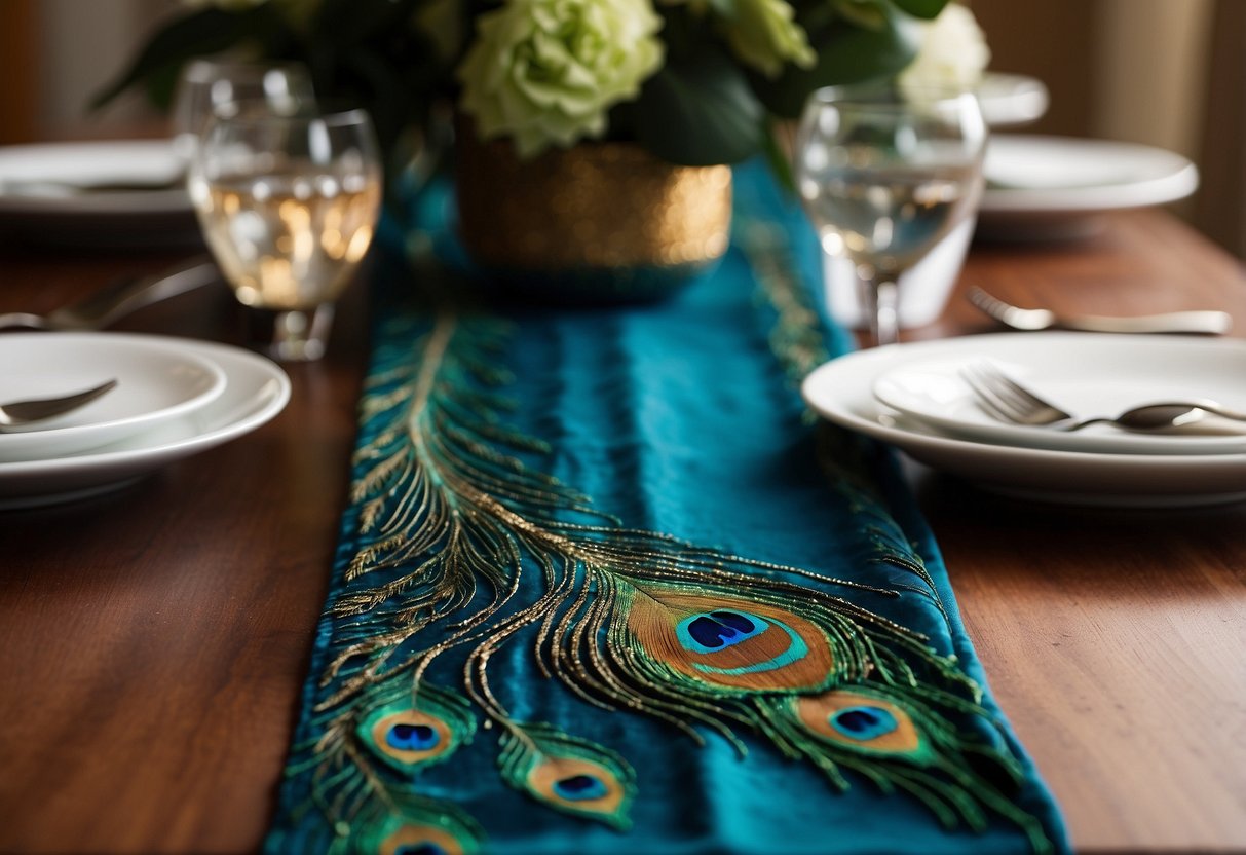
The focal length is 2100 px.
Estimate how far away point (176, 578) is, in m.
0.890
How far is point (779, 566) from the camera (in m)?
0.887
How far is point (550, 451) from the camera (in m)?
1.017
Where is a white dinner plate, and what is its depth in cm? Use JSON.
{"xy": [1072, 183], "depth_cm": 150.7}
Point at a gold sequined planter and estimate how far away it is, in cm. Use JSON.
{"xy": [591, 220], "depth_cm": 124.5}
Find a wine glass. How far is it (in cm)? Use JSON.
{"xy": [888, 181], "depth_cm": 110.0}
